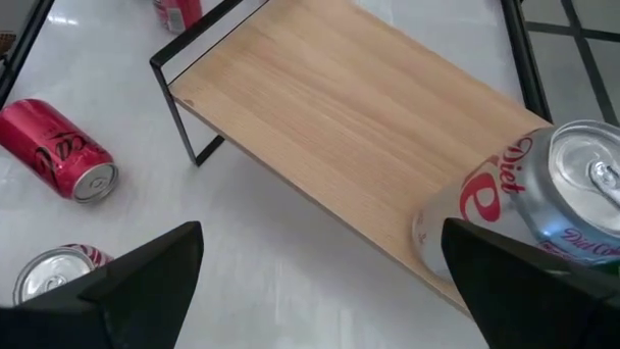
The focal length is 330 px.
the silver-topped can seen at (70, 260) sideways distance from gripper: Left: 0.175m.
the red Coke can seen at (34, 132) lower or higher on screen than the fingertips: Higher.
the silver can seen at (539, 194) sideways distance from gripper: Right: 0.092m.
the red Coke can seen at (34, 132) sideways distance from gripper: Left: 0.275m.
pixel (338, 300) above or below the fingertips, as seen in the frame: Below.
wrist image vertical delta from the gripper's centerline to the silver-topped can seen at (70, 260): Down: 0.082m.
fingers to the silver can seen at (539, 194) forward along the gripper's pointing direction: 0.032m.
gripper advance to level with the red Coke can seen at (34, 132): 0.235m.
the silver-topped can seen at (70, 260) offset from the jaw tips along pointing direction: 0.111m.
